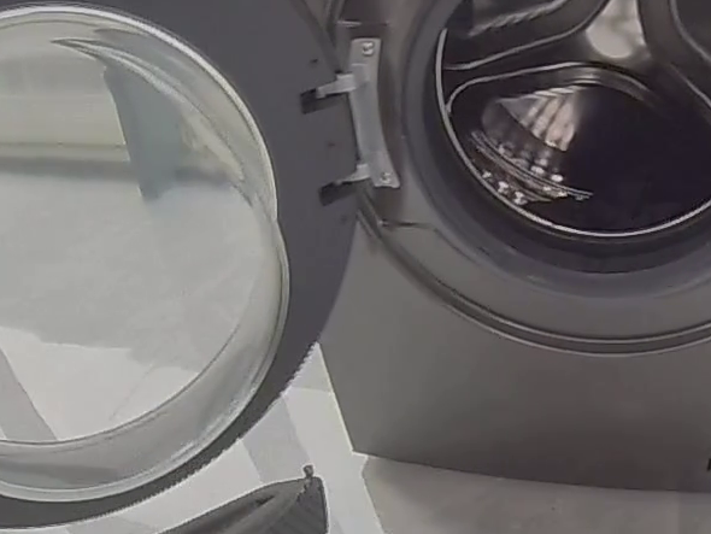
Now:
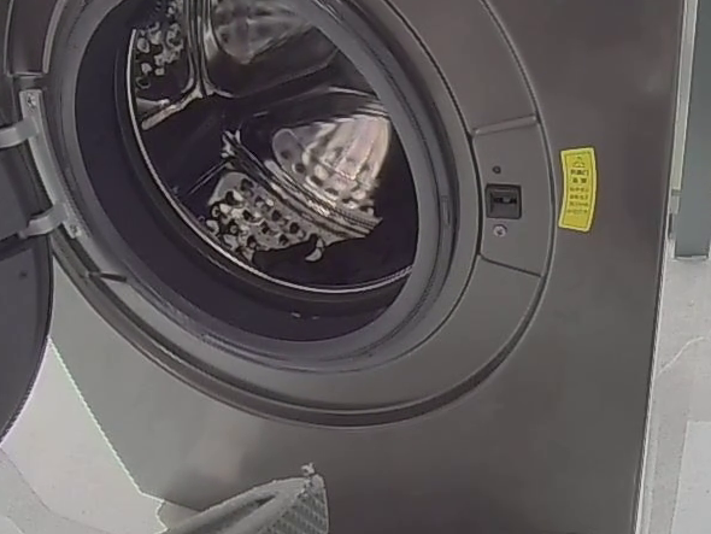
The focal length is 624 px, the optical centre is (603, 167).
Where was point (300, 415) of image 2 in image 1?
[587, 346]
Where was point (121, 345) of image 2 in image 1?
[405, 291]
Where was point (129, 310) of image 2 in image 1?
[413, 259]
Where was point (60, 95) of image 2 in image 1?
[412, 44]
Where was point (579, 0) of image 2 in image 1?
out of view
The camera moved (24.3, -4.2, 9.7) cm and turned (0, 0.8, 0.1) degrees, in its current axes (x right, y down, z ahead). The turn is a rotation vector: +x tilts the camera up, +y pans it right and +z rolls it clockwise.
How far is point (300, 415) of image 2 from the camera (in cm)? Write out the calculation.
In image 1: (587, 346)
Lens distortion: too large to triangulate
Estimated depth ≈ 49.5 cm
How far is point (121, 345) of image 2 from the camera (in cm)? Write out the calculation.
In image 1: (405, 291)
Lens distortion: too large to triangulate
Estimated depth ≈ 48.0 cm
